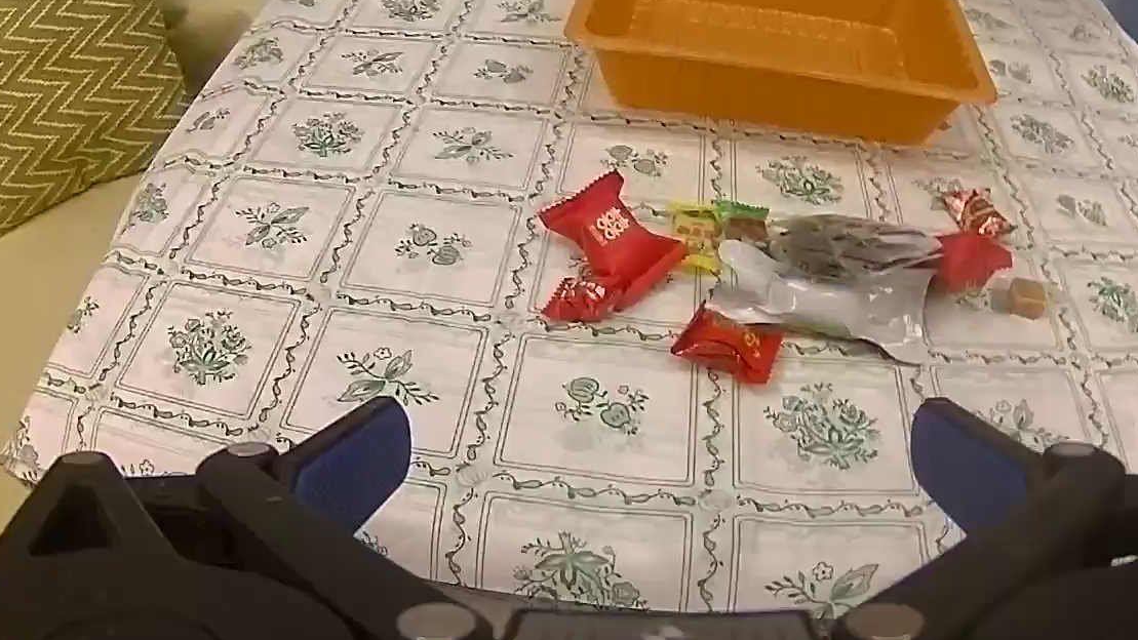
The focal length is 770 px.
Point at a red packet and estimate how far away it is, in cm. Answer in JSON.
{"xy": [712, 340], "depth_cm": 35.1}
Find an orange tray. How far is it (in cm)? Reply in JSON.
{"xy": [815, 34], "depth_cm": 60.3}
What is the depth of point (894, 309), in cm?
37.4
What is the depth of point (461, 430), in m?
0.32
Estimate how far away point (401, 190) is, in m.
0.43
